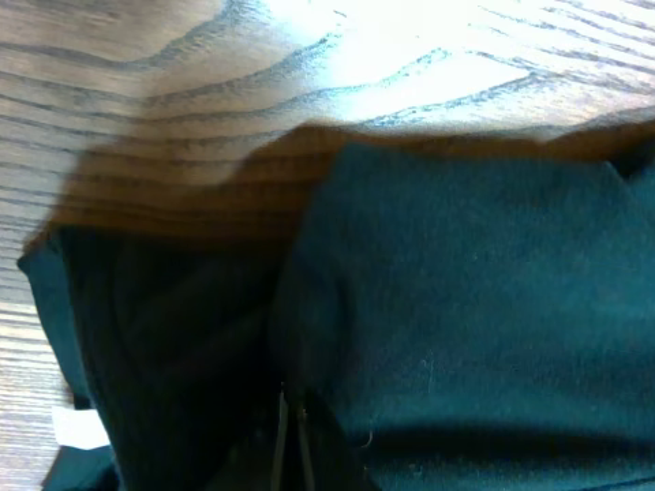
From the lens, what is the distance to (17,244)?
0.481 ft

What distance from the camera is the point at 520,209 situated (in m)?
0.159

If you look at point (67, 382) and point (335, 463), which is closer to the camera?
point (335, 463)

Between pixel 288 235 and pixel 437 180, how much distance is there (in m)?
0.055

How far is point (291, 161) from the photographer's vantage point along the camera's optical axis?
146mm

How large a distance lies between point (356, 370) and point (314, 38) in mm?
113

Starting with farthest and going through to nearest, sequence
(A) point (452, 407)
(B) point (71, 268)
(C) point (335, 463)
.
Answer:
(A) point (452, 407) > (B) point (71, 268) > (C) point (335, 463)

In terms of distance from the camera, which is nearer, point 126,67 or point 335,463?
point 335,463

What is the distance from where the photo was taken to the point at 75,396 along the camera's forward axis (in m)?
0.190

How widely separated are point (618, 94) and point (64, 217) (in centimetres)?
18.9

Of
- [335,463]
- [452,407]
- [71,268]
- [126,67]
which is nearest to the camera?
[335,463]

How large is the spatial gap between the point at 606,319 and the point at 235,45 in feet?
0.558

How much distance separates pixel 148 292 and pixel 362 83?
0.100m

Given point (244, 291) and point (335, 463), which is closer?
point (335, 463)

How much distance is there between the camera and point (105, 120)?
0.129 m

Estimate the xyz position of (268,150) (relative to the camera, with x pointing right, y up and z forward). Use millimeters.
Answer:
(-20, 31, 143)

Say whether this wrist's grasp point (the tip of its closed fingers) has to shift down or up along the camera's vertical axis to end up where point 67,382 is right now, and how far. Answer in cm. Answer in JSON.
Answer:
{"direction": "down", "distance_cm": 2.6}

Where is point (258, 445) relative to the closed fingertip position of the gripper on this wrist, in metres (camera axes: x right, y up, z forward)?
(-0.002, 0.004, -0.030)

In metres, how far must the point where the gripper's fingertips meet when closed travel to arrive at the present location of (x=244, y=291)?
0.072

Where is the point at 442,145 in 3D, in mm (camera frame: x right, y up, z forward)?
(38, 34, 152)

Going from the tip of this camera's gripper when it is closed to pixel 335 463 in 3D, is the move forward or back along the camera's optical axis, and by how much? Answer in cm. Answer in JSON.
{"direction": "back", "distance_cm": 3.4}

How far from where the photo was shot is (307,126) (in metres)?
0.140

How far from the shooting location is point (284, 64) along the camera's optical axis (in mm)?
129

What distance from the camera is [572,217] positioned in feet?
0.530

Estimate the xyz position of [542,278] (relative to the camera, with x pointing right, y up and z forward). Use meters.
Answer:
(0.079, -0.012, 0.169)

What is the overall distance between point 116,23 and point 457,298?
0.462 feet

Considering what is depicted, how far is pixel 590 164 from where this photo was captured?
16.0cm
